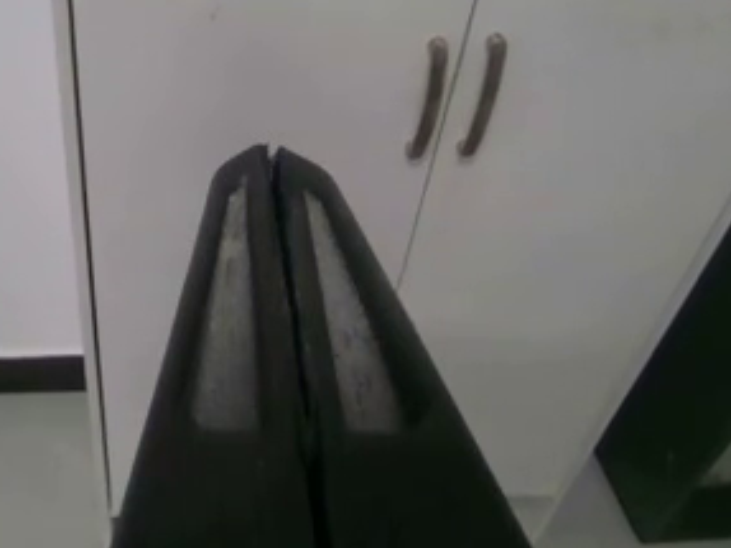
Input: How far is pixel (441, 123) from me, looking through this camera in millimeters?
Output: 585 mm
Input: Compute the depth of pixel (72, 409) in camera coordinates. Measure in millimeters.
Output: 1109 mm
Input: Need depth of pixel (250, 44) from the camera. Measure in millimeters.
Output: 499 mm
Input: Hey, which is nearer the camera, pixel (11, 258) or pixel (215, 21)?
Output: pixel (215, 21)
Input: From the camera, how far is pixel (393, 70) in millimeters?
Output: 542 mm
